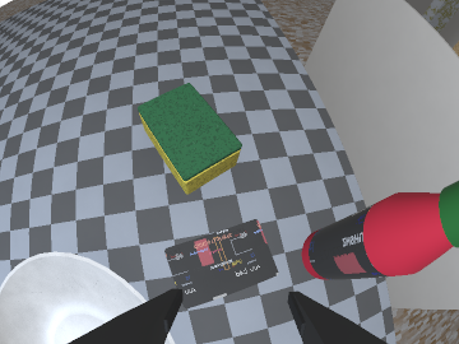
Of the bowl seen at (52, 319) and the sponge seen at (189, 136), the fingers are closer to the sponge.
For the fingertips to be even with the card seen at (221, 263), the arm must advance five centimetres.
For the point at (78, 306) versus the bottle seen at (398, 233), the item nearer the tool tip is the bottle seen at (398, 233).
